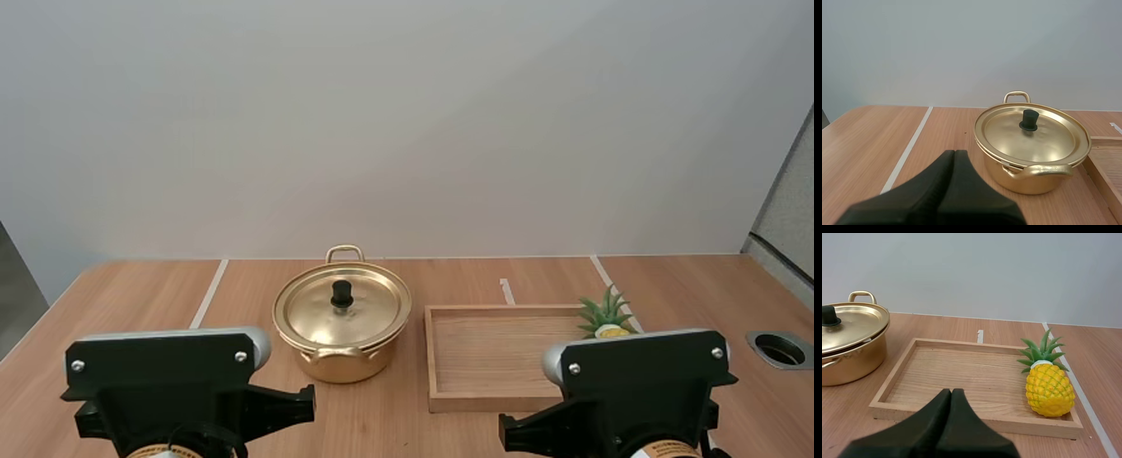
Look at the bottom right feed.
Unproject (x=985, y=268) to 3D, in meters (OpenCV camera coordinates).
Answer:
(0.028, -0.175, 0.402)

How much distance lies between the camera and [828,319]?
0.270m

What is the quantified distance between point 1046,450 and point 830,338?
1.039 ft

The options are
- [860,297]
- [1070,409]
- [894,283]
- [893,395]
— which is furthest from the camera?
[860,297]

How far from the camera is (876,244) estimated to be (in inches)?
15.32

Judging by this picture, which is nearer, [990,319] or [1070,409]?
[1070,409]

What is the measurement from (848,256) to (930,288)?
0.195 m

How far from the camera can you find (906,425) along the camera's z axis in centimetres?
6.6

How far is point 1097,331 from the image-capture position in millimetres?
449

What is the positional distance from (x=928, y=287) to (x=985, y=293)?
0.450 ft

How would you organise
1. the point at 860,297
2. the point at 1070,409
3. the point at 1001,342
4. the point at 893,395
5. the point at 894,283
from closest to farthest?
1. the point at 1070,409
2. the point at 893,395
3. the point at 1001,342
4. the point at 894,283
5. the point at 860,297

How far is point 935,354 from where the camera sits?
336 mm

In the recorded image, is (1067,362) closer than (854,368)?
No

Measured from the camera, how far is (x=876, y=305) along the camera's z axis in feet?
1.117

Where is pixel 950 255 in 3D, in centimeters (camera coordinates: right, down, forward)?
(-4.9, -19.9, 39.1)

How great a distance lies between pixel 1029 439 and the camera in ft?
0.718

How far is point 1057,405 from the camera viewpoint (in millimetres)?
209

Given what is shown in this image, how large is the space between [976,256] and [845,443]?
0.386 metres

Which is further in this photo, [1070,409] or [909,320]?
[909,320]

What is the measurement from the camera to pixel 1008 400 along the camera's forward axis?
257mm

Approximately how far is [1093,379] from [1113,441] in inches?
4.44

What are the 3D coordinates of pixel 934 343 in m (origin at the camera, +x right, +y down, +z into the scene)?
(-0.074, -0.008, 0.345)

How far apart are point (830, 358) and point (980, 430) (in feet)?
0.830
